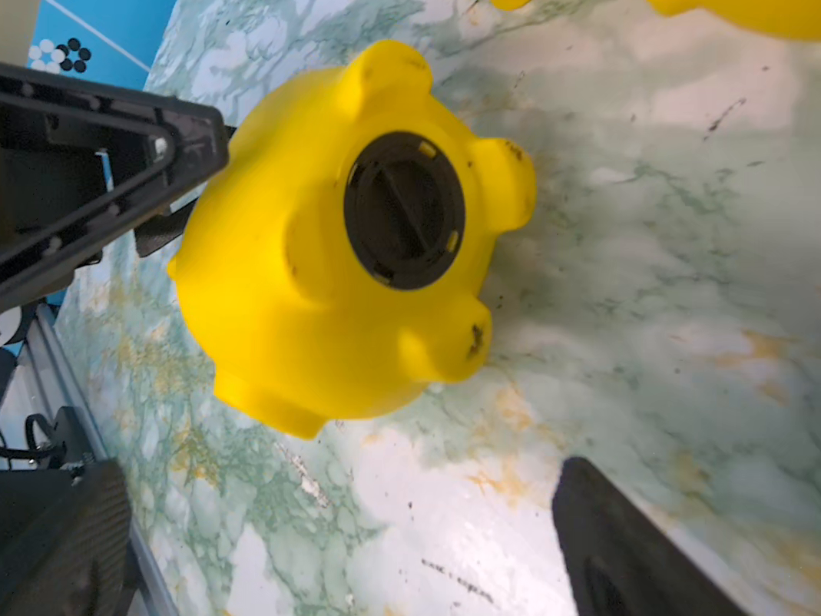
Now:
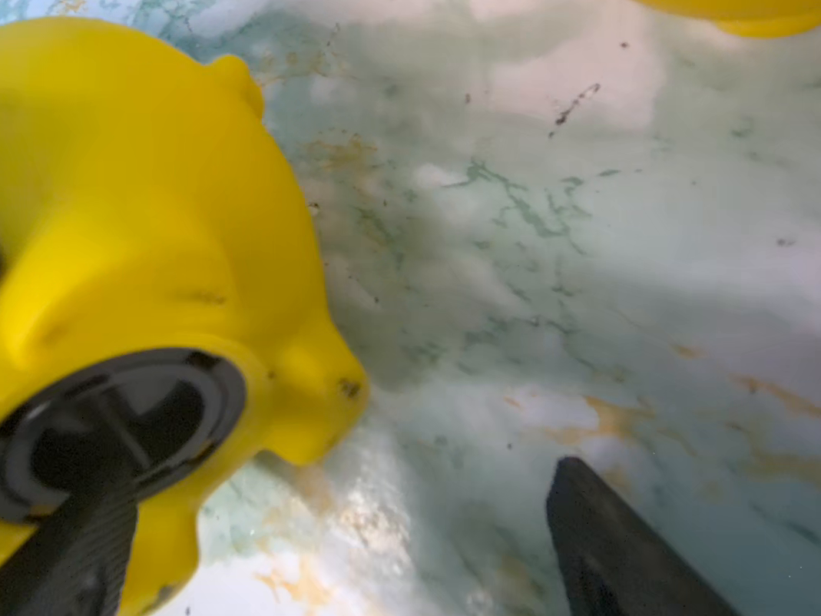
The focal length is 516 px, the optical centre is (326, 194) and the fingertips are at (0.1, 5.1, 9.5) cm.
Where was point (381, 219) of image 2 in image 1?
[563, 210]
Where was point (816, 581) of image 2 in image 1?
out of view
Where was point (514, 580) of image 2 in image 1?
[684, 471]
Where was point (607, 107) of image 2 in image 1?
[752, 115]
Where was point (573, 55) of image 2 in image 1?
[722, 79]
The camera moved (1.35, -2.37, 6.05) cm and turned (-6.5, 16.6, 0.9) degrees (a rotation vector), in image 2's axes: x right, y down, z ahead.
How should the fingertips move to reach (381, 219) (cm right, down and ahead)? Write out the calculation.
Same point in image 1: (563, 210)
Lens distortion: small
With the camera's turn undone = (563, 210) rotated by (6.5, -16.6, -0.9) degrees = (399, 150)
Shift in y = 150 - 219 = -69 px
Pixels from centre = 150 - 194 = -44 px
Depth = (focal length × move down - pixels from centre × move ahead) / shift = (516 × (-2.37) - (-44) × 6.05) / (-69) = (-1222.92 - (-266.2)) / (-69) = -956.72 / (-69) = 13.9 cm
Right of the camera = (x - centre x) × depth / focal length = (381 - 326) × 13.9 / 516 = 1.5 cm
Down from the camera = (y - centre y) × depth / focal length = (219 - 194) × 13.9 / 516 = 0.7 cm
Offset = (right, down, depth) - fingertips = (1.5, 0.7, 13.9) - (0.1, 5.1, 9.5) = (1.4, -4.4, 4.4) cm
Between the fingers? no
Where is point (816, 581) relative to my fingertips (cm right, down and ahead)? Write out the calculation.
Same point in image 1: out of view, so can't triangulate
Depth by eye ≈ 8.5 cm
Right of the camera ≈ 8.1 cm
Down from the camera ≈ 6.0 cm
Offset = (right, down, depth) - fingertips = (8.1, 6.0, 8.5) - (0.1, 5.1, 9.5) = (8.0, 0.9, -1.0) cm
Between the fingers? no
